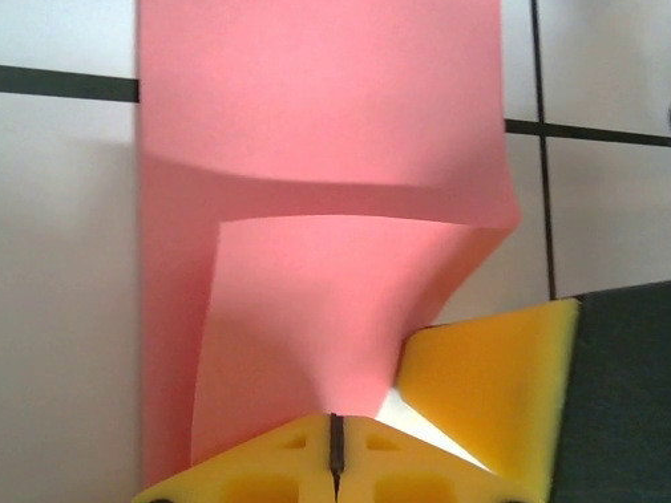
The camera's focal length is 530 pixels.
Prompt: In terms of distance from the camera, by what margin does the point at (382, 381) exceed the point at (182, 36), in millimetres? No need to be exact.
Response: 24

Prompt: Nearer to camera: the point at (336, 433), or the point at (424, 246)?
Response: point at (336, 433)

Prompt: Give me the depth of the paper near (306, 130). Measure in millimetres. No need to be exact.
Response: 107

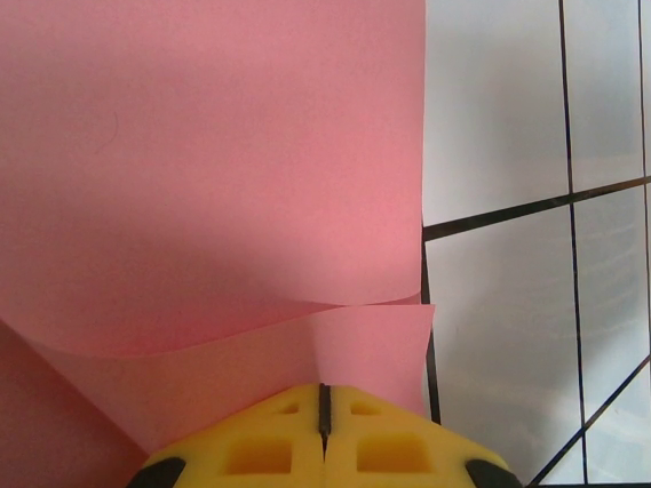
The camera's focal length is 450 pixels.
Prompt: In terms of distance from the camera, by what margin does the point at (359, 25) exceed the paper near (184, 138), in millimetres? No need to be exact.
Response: 27

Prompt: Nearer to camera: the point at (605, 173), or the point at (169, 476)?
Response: point at (169, 476)

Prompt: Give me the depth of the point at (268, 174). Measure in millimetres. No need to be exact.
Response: 89

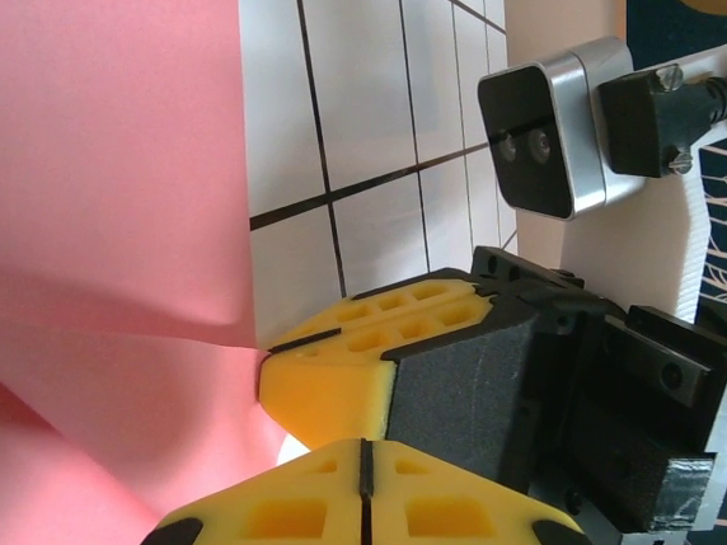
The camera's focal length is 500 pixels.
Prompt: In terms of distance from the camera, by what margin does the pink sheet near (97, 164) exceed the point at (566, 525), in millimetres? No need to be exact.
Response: 42

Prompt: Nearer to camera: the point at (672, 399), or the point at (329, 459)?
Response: point at (329, 459)

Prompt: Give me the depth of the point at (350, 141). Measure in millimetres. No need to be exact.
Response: 206

